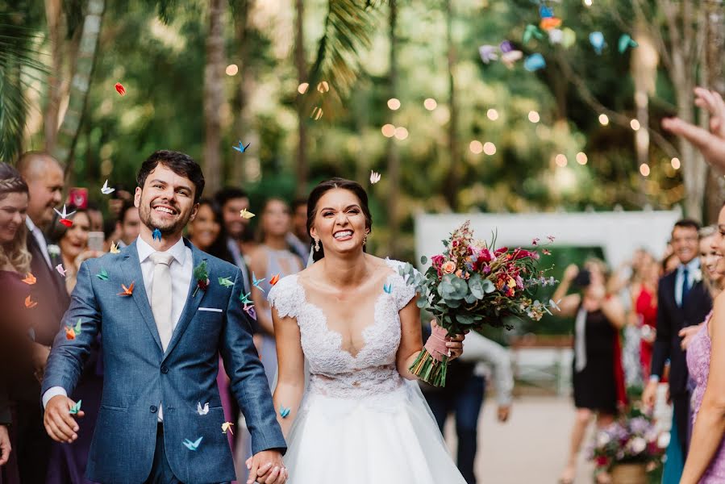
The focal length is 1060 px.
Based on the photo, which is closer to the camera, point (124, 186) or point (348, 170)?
point (124, 186)

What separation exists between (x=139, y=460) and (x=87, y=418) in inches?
69.9

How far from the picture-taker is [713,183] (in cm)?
1053

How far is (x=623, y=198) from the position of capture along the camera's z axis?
27.9 m

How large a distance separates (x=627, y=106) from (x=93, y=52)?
74.1 feet

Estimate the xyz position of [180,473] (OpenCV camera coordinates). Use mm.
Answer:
(-739, 937, 4289)

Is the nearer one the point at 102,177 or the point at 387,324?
the point at 387,324

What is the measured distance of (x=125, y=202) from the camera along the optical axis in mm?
7195

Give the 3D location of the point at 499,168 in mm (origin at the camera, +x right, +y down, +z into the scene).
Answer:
(3480, -1873, 26844)

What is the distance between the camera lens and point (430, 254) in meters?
17.3

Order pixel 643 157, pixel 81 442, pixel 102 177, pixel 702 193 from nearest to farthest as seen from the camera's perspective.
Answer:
pixel 81 442
pixel 702 193
pixel 102 177
pixel 643 157

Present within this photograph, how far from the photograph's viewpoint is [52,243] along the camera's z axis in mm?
7012

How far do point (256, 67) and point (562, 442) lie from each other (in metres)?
13.1

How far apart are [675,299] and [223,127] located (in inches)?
746

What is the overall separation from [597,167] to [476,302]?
25374 mm

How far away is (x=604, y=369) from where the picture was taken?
1068 cm

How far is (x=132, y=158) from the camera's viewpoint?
2172 centimetres

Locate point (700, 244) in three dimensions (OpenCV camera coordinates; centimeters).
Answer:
(233, 1, 730)

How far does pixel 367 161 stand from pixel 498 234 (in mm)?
9626

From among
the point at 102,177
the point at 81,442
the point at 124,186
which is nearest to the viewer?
the point at 81,442

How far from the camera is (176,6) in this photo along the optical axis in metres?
10.0

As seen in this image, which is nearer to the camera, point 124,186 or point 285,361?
point 285,361

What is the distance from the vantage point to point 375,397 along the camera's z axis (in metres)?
5.20
